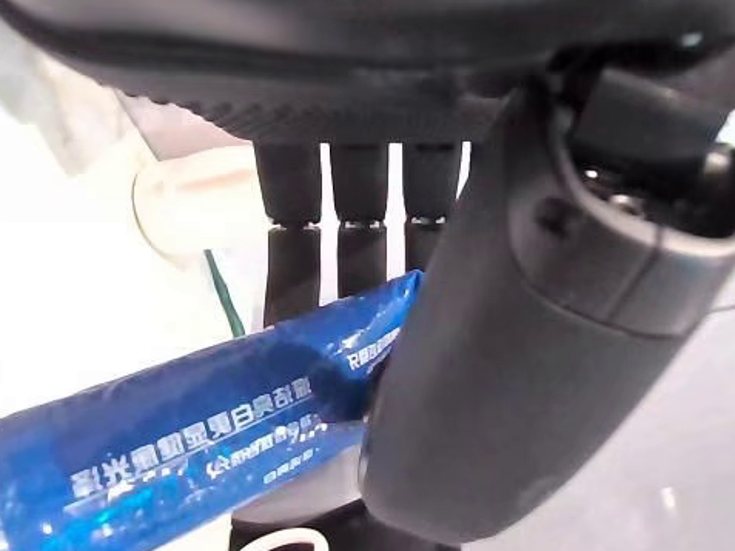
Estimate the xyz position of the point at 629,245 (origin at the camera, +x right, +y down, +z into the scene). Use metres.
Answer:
(0.029, -0.003, 0.049)

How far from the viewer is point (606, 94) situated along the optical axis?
4.8cm

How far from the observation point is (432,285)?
69 millimetres

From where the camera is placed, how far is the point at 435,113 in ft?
0.21

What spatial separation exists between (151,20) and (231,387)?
0.226 feet

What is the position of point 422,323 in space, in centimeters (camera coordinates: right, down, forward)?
(0.9, 0.8, 7.2)

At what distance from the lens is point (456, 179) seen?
0.13 metres

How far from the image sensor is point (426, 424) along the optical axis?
0.252 ft

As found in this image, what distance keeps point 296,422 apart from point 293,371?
1.1 centimetres

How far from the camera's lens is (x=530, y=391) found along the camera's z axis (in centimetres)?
6.4

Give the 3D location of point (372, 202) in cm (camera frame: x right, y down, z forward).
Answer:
(0.2, -2.3, 14.5)

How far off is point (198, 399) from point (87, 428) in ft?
0.06

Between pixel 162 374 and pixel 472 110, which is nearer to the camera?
pixel 472 110

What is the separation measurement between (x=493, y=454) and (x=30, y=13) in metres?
0.08

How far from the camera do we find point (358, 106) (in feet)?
0.20

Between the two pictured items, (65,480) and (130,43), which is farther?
(65,480)

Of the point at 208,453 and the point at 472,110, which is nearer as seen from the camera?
the point at 472,110

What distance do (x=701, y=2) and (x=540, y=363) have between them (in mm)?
43

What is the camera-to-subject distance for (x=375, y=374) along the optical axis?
11.1cm

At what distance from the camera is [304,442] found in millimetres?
102

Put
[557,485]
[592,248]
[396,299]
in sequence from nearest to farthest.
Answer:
[592,248] < [557,485] < [396,299]

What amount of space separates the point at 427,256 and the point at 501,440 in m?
0.08

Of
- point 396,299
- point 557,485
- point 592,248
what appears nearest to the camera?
point 592,248
